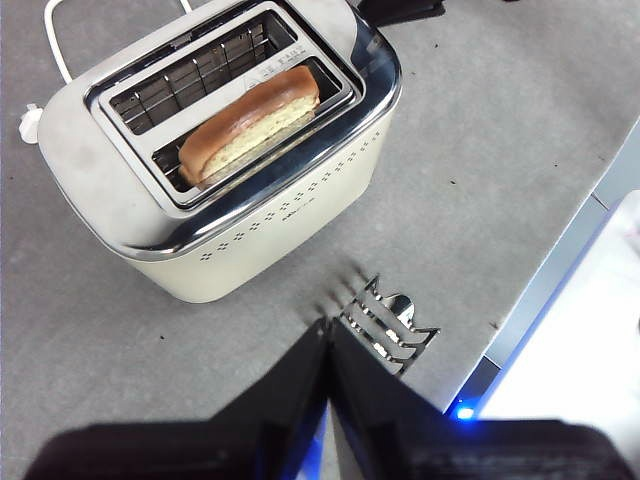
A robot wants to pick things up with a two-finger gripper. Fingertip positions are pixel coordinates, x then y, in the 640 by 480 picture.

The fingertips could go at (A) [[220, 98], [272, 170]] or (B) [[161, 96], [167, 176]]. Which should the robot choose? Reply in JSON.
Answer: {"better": "A", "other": "slips"}

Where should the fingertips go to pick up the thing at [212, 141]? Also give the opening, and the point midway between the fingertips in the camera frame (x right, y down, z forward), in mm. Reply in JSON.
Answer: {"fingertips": [[218, 98], [284, 164]], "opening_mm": 65, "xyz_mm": [-50, -72, 297]}

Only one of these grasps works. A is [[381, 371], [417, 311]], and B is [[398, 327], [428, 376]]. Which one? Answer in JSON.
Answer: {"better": "B", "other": "slips"}

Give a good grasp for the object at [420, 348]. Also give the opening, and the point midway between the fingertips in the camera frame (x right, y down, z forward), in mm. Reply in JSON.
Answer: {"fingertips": [[399, 338], [426, 359]], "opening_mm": 32, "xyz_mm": [82, 104, 435]}

